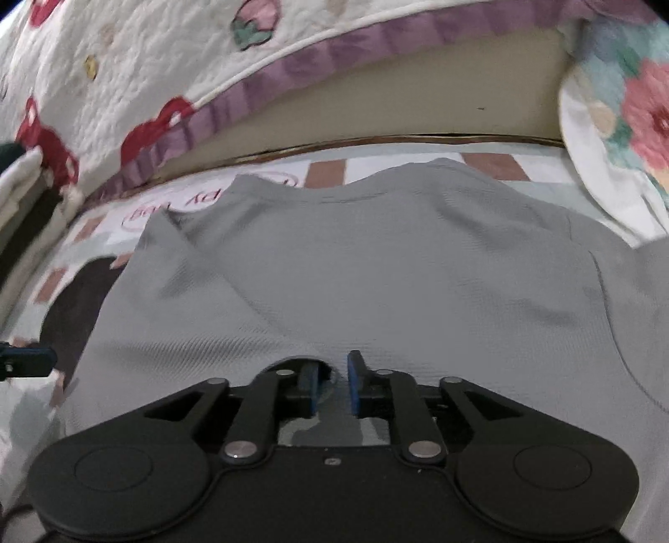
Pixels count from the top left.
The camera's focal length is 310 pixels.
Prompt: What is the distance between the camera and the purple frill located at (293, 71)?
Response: about 304 mm

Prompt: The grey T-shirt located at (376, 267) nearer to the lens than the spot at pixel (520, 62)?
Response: yep

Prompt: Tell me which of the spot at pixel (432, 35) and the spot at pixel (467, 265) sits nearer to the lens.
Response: the spot at pixel (467, 265)

